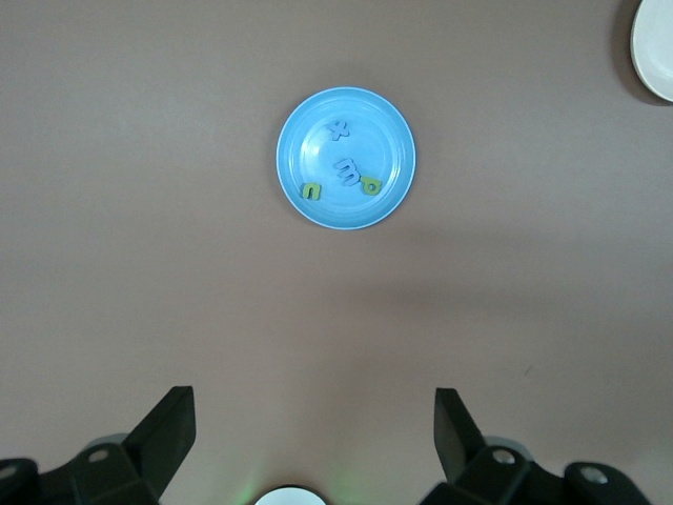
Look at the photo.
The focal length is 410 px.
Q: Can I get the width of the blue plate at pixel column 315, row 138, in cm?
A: 20.1 cm.
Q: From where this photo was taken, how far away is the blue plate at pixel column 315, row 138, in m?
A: 0.591 m.
